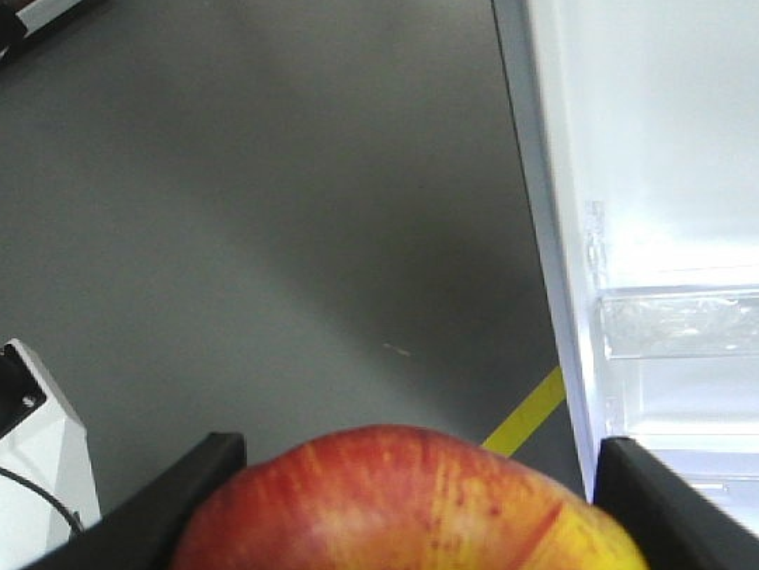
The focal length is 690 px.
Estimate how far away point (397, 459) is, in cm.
8.9
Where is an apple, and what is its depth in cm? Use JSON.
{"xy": [396, 548], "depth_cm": 8.1}
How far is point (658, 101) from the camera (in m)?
0.400
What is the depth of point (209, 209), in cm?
181.3
